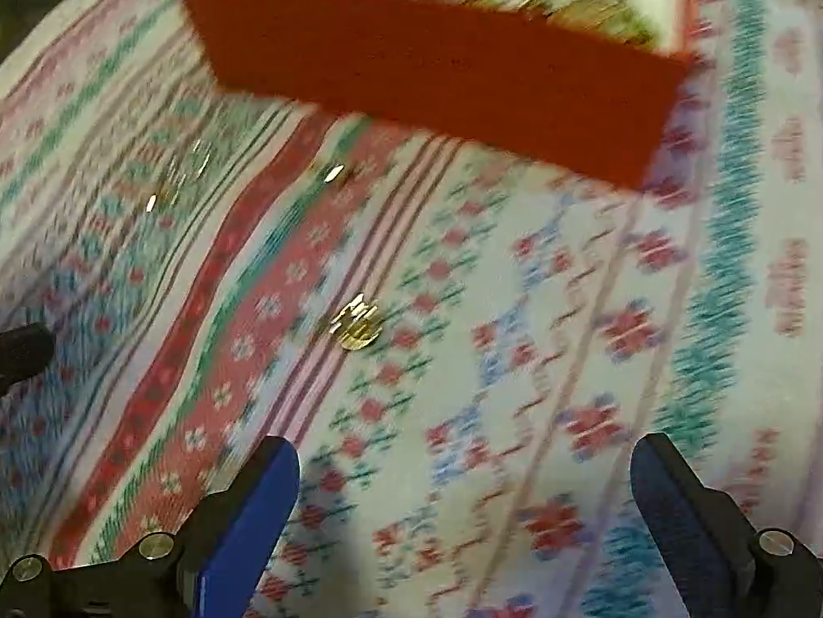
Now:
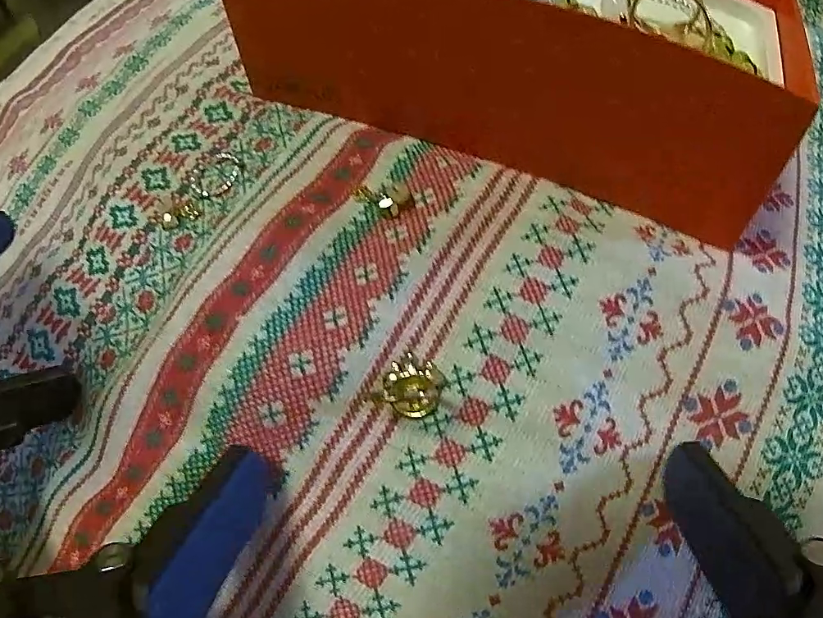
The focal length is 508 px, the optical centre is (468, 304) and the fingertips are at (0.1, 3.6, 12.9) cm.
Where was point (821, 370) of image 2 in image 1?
[726, 291]
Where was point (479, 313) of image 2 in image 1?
[412, 258]
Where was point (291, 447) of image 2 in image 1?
[259, 377]
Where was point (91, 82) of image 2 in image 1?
[68, 88]
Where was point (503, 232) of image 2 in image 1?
[431, 192]
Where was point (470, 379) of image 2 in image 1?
[405, 312]
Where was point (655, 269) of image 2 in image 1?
[565, 212]
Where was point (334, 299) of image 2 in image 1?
[293, 256]
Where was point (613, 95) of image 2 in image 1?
[515, 70]
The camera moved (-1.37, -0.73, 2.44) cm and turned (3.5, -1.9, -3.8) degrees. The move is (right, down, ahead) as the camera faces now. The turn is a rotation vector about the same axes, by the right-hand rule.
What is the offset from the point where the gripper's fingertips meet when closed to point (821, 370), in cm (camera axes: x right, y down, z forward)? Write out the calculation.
Same point in image 1: (726, 291)
Lens distortion: too large to triangulate
Estimated depth: about 11.5 cm
Right of the camera: about 9.8 cm
Down from the camera: about 1.8 cm
From the fingertips = (right, down, depth) - fingertips = (9.8, 1.8, 11.5) - (0.1, 3.6, 12.9) = (9.7, -1.8, -1.4) cm
Would the fingertips close on that exact spot? no
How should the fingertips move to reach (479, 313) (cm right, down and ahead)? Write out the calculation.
Same point in image 1: (412, 258)
Lens distortion: small
Corrected for the turn = (412, 258) rotated by (-3.5, 1.9, 3.8) degrees = (431, 286)
Parallax in x = 431 - 479 = -48 px
Pixels from centre = 431 - 468 = -37 px
Depth = (focal length * move right - pixels from centre * move ahead) / parallax = (508 * (-1.37) - (-37) * 2.44) / (-48) = (-695.96 - (-90.28)) / (-48) = -605.68 / (-48) = 12.6 cm
Right of the camera = (x - centre x) * depth / focal length = (479 - 468) * 12.6 / 508 = 0.3 cm
Down from the camera = (y - centre y) * depth / focal length = (313 - 304) * 12.6 / 508 = 0.2 cm
From the fingertips = (right, down, depth) - fingertips = (0.3, 0.2, 12.6) - (0.1, 3.6, 12.9) = (0.2, -3.4, -0.3) cm
Would the fingertips close on that exact spot? no
